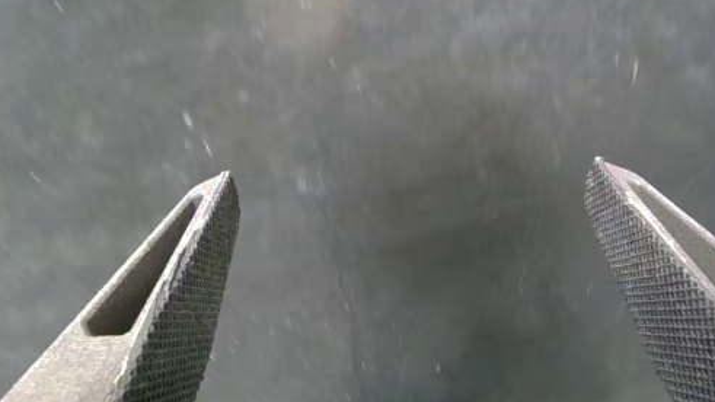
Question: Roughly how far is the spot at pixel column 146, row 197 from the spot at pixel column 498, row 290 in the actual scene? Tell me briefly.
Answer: approx 23.2 centimeters

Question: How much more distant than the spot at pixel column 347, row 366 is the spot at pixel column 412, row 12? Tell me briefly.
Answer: 8.4 centimeters farther.

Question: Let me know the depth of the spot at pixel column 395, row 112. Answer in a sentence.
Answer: I'd say 32.6 centimeters.

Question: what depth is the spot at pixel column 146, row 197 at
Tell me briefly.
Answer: 31.1 centimeters.

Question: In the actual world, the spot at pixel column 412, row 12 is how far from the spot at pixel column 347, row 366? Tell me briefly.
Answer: Best guess: 25.8 centimeters.

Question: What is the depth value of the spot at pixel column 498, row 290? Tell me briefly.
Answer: Roughly 28.3 centimeters.

